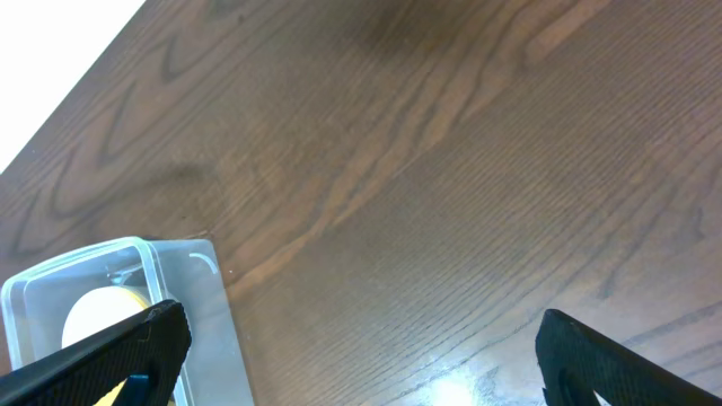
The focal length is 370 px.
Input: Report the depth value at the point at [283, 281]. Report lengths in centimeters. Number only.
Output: 36.3
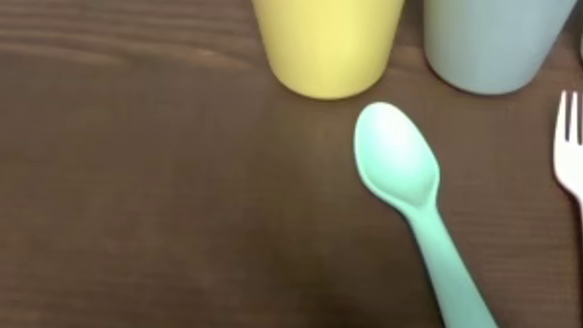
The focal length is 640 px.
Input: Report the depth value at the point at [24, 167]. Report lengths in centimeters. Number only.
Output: 27.9
